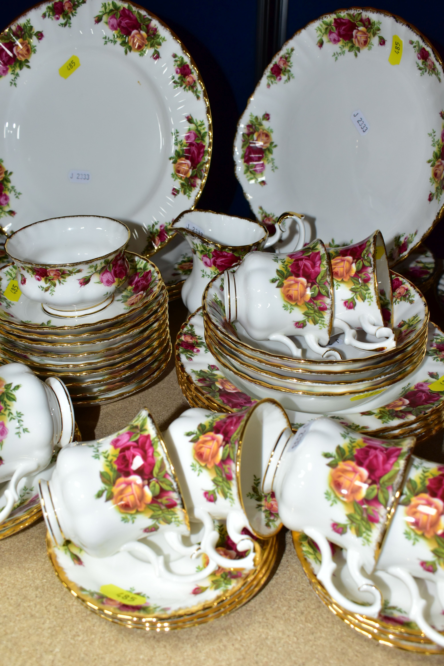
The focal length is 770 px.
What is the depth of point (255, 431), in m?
0.490
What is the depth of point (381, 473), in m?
0.435
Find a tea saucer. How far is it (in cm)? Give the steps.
Location: (154, 595)
Endpoints: (60, 581), (262, 585)
Size in the image = √((262 − 60)² + (585 − 581)²) = 202 px
Real size ≈ 12.1 cm
Depth = focal length × real size / size in the image = 770 × 12.1 / 202 = 46.1 cm
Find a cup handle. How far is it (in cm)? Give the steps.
Location: (329, 575)
Endpoints: (303, 528), (369, 616)
Size in the image = √((369 − 303)² + (616 − 528)²) = 110 px
Real size ≈ 6.1 cm
Depth = focal length × real size / size in the image = 770 × 6.1 / 110 = 42.7 cm
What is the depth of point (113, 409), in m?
0.644
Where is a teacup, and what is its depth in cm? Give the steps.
Location: (123, 499)
Endpoints: (57, 463), (251, 565)
Size in the image = √((251 − 57)² + (565 − 463)²) = 219 px
Real size ≈ 13.0 cm
Depth = focal length × real size / size in the image = 770 × 13.0 / 219 = 45.7 cm
